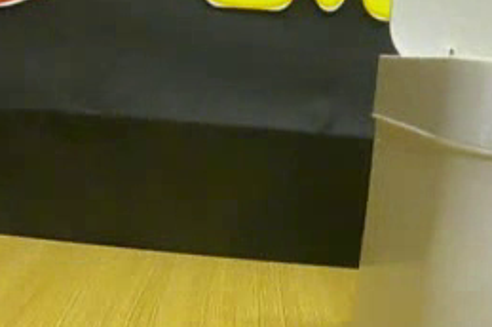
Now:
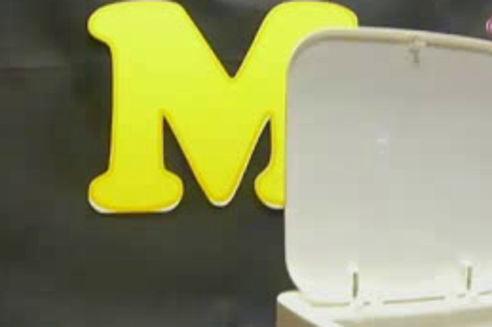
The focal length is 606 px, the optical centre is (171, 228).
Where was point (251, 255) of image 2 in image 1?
[354, 62]
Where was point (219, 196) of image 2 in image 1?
[328, 2]
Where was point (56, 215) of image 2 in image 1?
[172, 6]
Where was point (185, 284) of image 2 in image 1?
[288, 80]
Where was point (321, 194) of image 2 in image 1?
out of view
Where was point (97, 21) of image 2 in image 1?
out of view
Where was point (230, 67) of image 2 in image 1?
out of view
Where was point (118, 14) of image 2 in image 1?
out of view
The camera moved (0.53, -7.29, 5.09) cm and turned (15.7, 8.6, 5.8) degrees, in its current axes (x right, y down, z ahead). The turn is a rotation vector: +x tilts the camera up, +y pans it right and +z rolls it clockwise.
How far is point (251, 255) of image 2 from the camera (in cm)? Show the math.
Same point in image 1: (354, 62)
Lens distortion: too large to triangulate
Estimated depth ≈ 67.7 cm
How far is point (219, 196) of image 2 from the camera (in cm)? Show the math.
Same point in image 1: (328, 2)
Lens distortion: too large to triangulate
Estimated depth ≈ 68.1 cm
